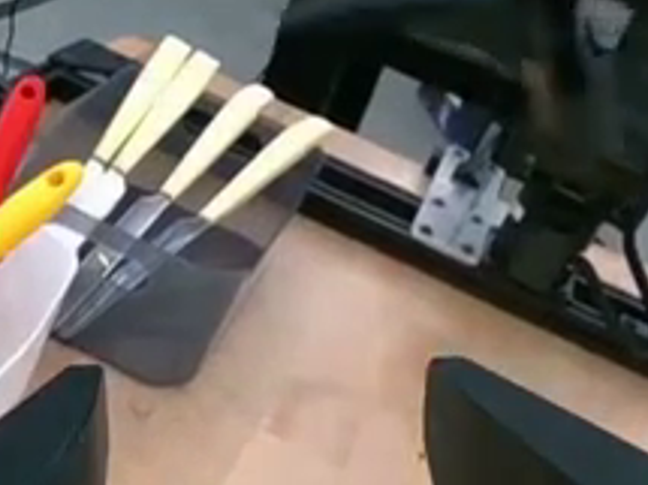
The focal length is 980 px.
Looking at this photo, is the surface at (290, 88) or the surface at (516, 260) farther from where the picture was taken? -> the surface at (290, 88)
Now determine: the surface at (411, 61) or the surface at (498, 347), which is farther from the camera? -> the surface at (411, 61)
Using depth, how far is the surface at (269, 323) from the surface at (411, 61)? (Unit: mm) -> 487 mm
